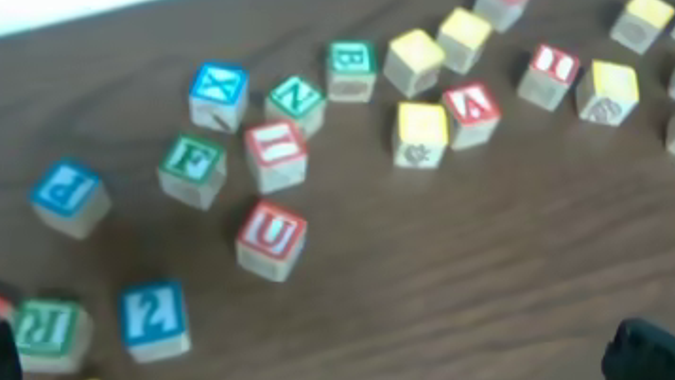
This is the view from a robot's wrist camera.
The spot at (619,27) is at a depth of 49 cm.
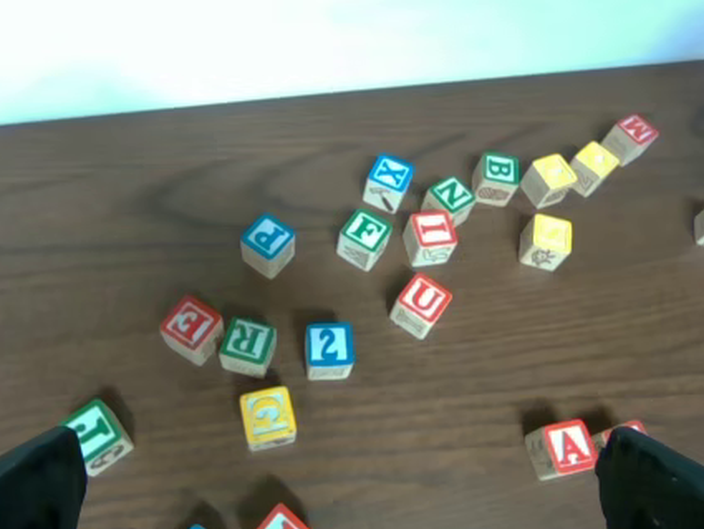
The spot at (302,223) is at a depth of 43 cm.
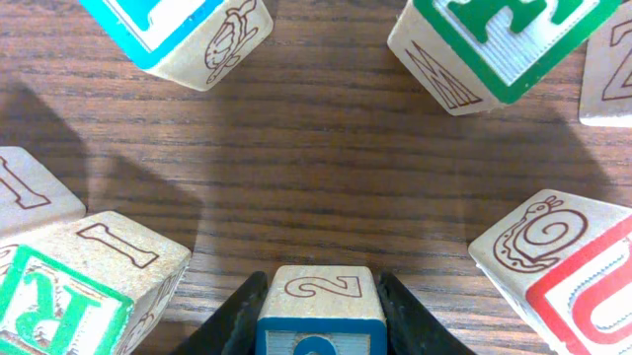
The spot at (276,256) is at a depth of 10 cm.
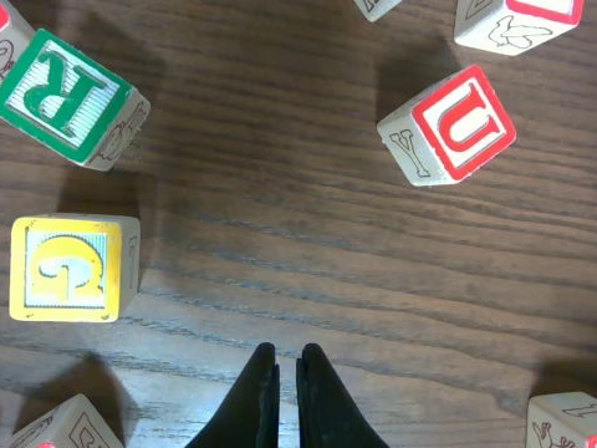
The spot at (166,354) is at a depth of 15 cm.
